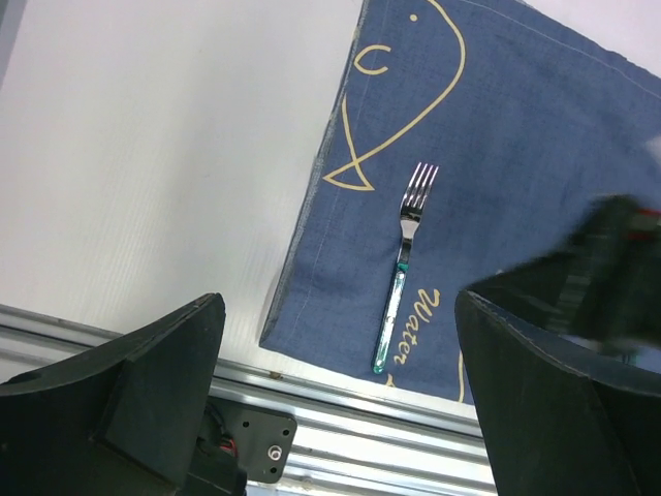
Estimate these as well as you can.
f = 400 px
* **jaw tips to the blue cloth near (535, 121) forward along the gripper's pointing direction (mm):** 294
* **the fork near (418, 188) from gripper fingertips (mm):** 277
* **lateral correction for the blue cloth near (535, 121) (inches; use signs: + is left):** -8.1
